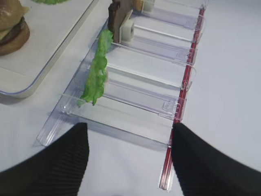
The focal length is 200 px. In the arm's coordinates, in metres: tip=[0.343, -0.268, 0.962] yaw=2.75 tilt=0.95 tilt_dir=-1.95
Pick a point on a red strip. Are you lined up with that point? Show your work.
Red strip: pixel (179, 118)
Going straight down, the gripper lands at: (130, 178)
Error right in the picture ≈ 0.075 m
Error up in the picture ≈ 0.087 m
Picture right, in the arm's axes = (cos(yaw), sin(yaw)) = (cos(2.75), sin(2.75)) = (-0.924, 0.382)
Picture up, in the arm's axes = (-sin(yaw), cos(yaw)) = (-0.382, -0.924)
Move = error right × picture right + error up × picture up = 0.075 × (-0.924, 0.382) + 0.087 × (-0.382, -0.924) = (-0.103, -0.052) m
Target = tip + move = (0.343, -0.268) + (-0.103, -0.052) = (0.240, -0.320) m
Length of the move = √((-0.103)² + (-0.052)²) = 0.115 m
Lined up (within 0.02 m)? 0.115 ≥ 0.02, so no
